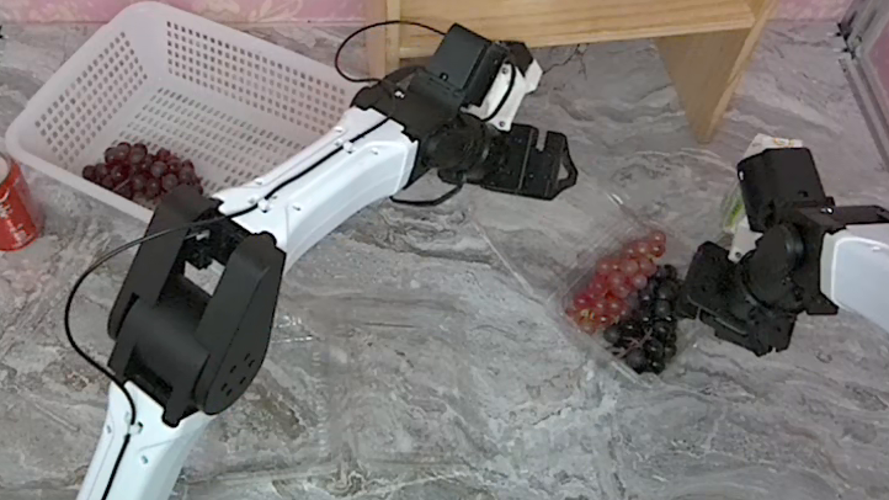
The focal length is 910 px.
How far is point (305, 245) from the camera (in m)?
0.640
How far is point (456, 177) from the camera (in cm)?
85.4
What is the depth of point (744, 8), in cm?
95.5
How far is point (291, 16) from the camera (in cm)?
125.8
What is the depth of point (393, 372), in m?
0.930
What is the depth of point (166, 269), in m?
0.588
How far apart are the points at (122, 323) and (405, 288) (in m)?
0.438
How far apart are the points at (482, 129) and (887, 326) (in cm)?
36.3
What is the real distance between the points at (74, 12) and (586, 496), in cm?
88.6
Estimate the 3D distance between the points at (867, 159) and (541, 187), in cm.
50.5
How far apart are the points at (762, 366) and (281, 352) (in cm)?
49.1
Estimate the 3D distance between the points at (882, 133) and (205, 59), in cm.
85.5
